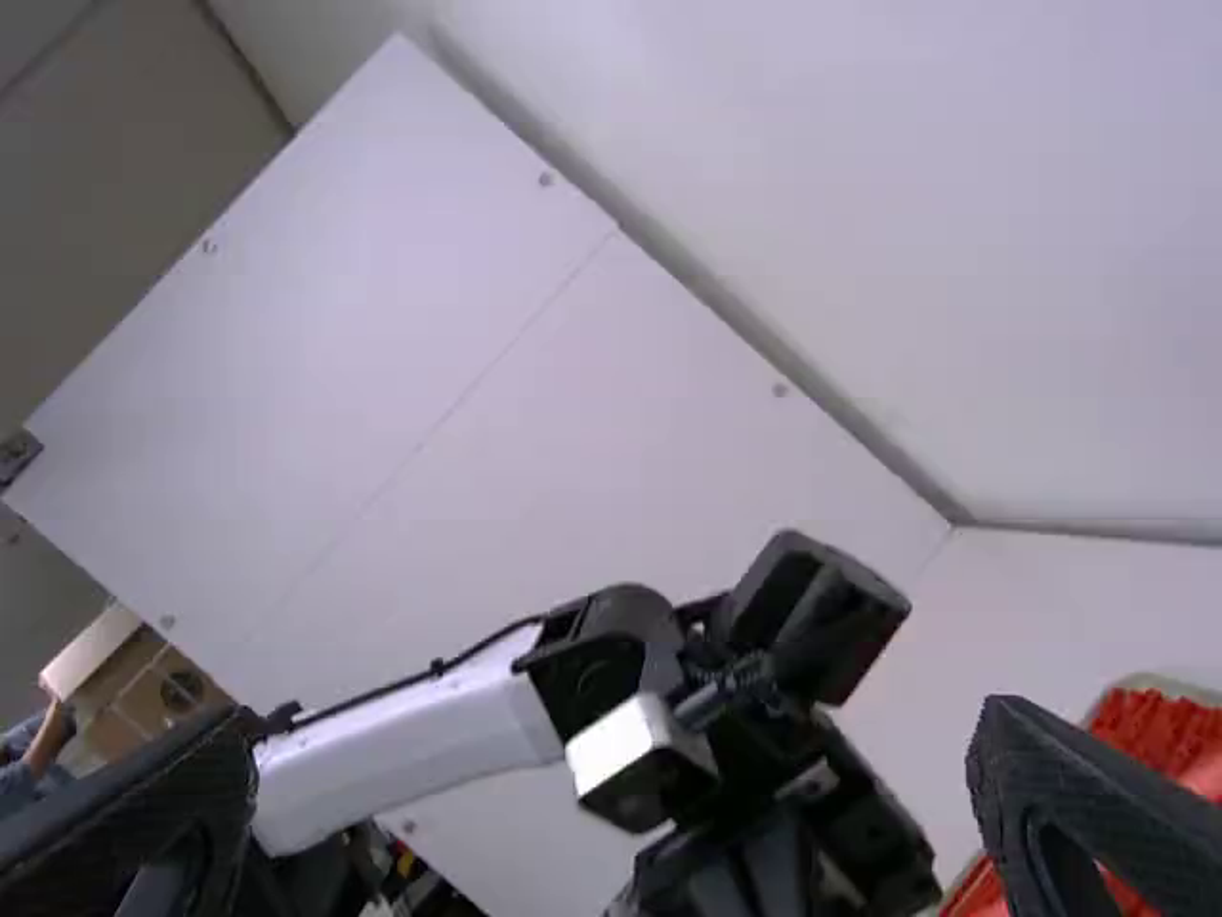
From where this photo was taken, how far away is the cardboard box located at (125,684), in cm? Around 267.2 cm.
